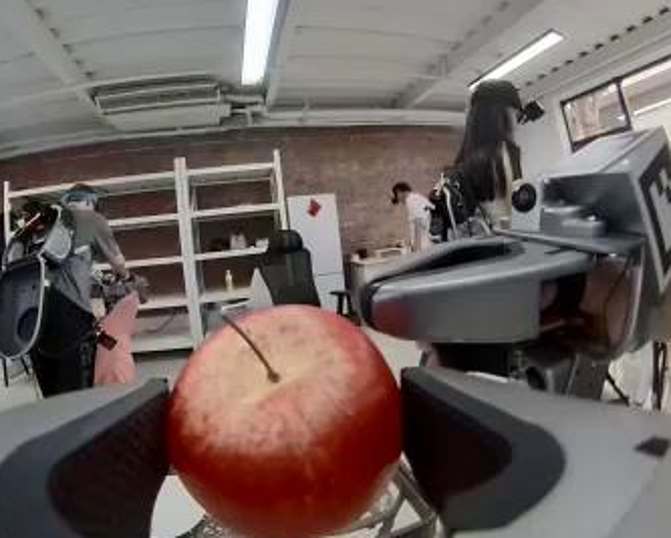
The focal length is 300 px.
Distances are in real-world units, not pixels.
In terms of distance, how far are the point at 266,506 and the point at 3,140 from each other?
4.452 meters

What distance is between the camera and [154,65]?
6.169 feet

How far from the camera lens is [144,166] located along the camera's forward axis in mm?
2661

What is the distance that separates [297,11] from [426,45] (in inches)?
50.04

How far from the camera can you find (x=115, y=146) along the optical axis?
2.556m

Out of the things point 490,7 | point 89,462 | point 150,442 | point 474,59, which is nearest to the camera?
point 89,462

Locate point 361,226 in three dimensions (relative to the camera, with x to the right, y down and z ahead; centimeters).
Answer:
(28.8, -45.1, 328.1)

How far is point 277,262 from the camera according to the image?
85.46 inches

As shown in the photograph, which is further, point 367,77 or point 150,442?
point 367,77

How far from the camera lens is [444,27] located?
2004 millimetres

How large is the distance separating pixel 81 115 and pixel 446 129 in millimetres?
4166

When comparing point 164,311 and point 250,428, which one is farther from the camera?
point 164,311

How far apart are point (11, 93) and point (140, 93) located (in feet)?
4.094

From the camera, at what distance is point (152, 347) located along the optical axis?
2.506m

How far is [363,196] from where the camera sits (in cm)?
326.1

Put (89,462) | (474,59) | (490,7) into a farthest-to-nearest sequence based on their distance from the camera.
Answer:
(474,59)
(490,7)
(89,462)

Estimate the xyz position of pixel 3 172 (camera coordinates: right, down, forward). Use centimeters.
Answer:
(-378.7, -103.4, 211.7)

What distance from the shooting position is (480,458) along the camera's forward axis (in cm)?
7.7

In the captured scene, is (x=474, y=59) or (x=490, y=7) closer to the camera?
(x=490, y=7)

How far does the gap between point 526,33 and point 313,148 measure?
230.5 cm

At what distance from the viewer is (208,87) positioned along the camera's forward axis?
2258 mm

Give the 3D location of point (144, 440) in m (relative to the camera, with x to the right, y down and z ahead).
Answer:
(-0.058, 0.057, 0.080)

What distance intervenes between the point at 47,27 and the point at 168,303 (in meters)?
2.472
